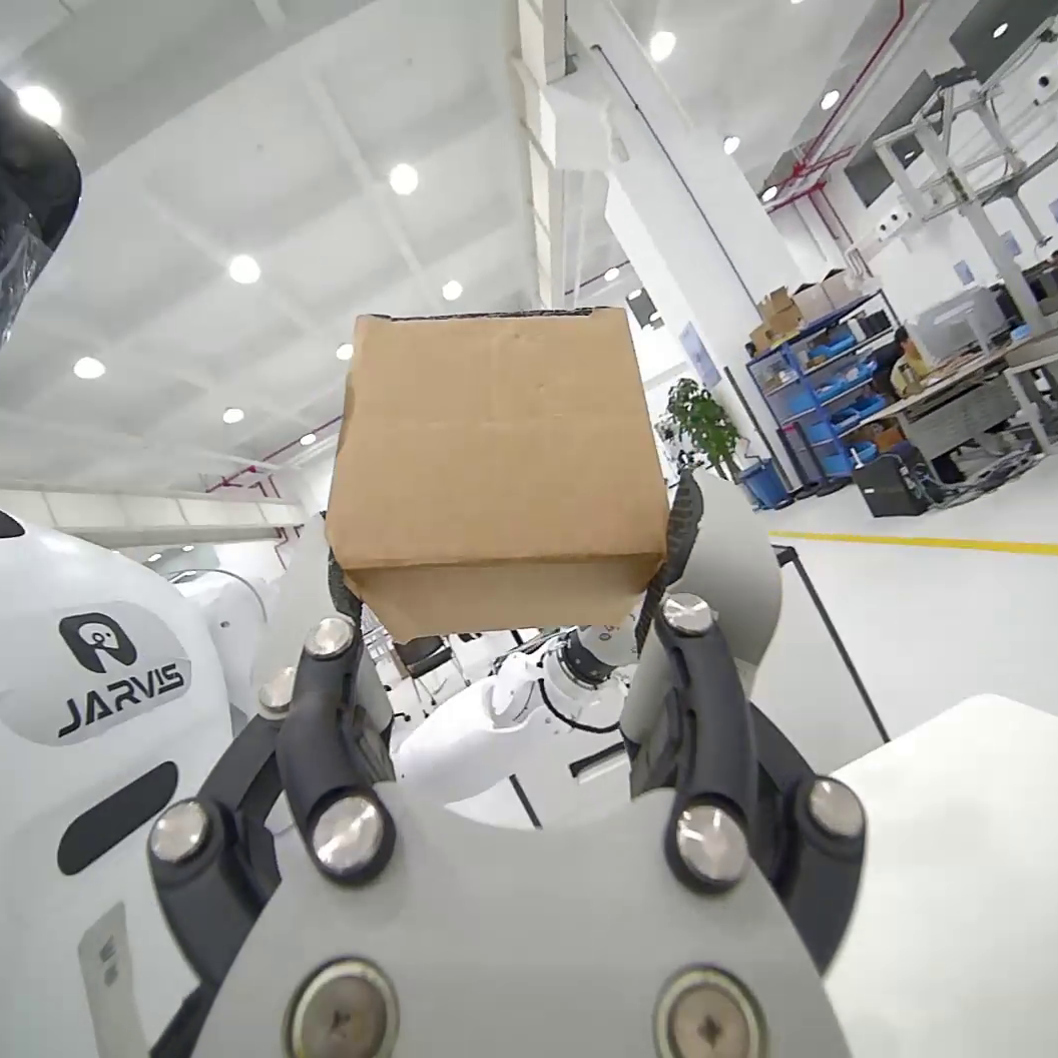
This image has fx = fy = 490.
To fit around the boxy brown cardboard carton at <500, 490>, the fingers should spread 7.7 cm.
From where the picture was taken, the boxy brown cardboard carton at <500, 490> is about 11.4 cm away.
